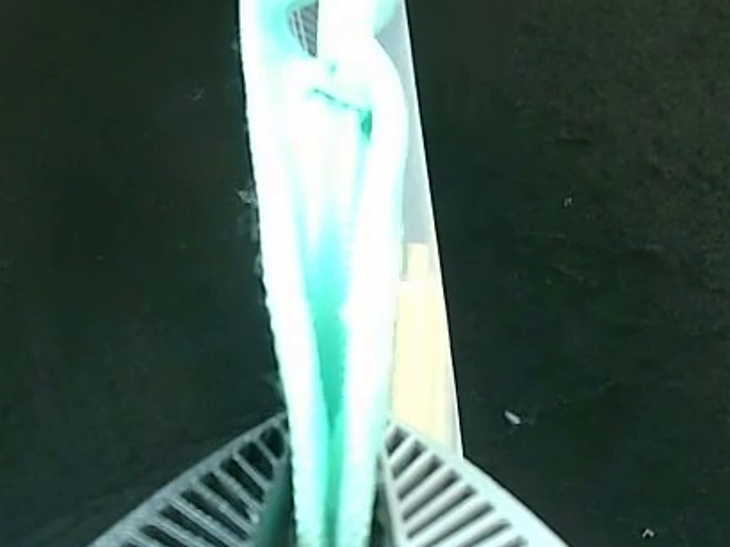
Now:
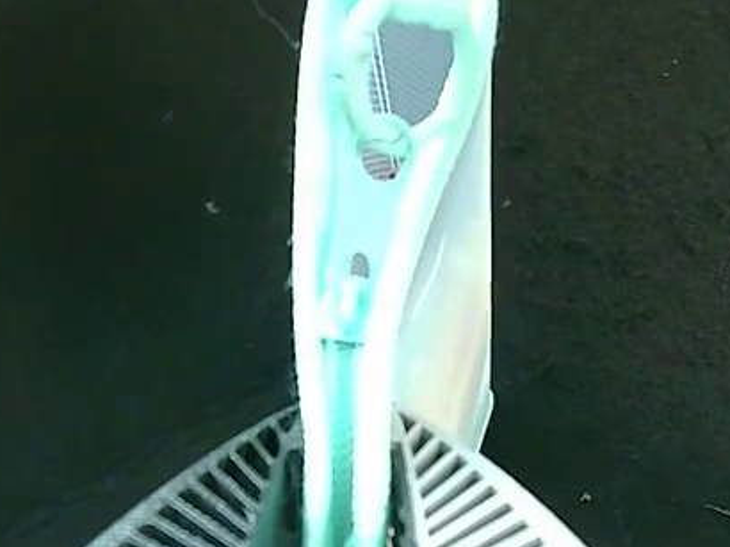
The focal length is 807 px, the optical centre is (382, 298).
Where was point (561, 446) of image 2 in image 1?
[622, 477]
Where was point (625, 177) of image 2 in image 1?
[703, 176]
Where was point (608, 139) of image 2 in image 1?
[684, 133]
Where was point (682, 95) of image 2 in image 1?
out of view
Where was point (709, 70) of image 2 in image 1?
out of view
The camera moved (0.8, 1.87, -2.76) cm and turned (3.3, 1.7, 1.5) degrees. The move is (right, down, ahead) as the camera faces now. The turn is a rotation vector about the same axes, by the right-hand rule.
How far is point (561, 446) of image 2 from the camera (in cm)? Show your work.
Match in image 1: (622, 477)
Lens distortion: small
Without the rotation = (622, 477) rotated by (-3.3, -1.7, -1.5) degrees = (605, 519)
Parallax in y = 519 - 446 = 73 px
Pixels from centre = 519 - 298 = 221 px
Depth = (focal length · move down - pixels from centre · move ahead) / parallax = (807 · 1.87 - 221 · (-2.76)) / 73 = (1509.09 - (-609.96)) / 73 = 2119.05 / 73 = 29.0 cm
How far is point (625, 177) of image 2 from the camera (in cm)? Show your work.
Match in image 1: (703, 176)
Lens distortion: small
Without the rotation = (703, 176) rotated by (-3.3, -1.7, -1.5) degrees = (671, 216)
Parallax in x = 671 - 625 = 46 px
Pixels from centre = 671 - 382 = 289 px
Depth = (focal length · move right - pixels from centre · move ahead) / parallax = (807 · 0.8 - 289 · (-2.76)) / 46 = (645.6 - (-797.64)) / 46 = 1443.24 / 46 = 31.4 cm
